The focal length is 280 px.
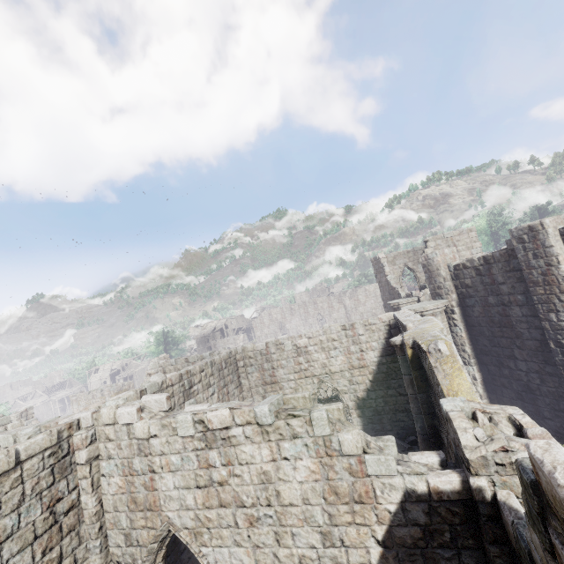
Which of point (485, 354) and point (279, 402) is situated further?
point (485, 354)

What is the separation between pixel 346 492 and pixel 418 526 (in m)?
1.31

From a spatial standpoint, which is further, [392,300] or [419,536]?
[392,300]

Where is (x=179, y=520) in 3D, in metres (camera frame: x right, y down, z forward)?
(-2.38, 5.52, 6.53)

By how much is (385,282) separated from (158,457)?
22363mm

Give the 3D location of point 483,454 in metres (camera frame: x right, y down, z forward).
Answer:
(3.21, 2.75, 4.50)

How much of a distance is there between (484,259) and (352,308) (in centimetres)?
4011

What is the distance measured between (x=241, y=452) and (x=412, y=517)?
11.4ft

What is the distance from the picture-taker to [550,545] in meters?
2.67

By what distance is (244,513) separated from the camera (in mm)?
6059

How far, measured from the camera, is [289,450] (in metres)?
5.86

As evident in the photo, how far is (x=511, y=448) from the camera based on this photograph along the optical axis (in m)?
4.38

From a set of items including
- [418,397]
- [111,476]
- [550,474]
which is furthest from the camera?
[418,397]

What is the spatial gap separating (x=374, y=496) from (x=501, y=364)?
37.0 feet

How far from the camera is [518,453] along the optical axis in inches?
172

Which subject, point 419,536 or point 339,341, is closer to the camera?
point 419,536

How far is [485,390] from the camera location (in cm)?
1389

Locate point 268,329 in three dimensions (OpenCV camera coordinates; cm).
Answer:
(-285, 983, 5878)

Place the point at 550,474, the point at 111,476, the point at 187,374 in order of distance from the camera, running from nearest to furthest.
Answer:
1. the point at 550,474
2. the point at 111,476
3. the point at 187,374

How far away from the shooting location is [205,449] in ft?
21.0

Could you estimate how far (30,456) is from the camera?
6.30 metres

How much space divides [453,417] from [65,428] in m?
8.90

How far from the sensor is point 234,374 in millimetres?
15773
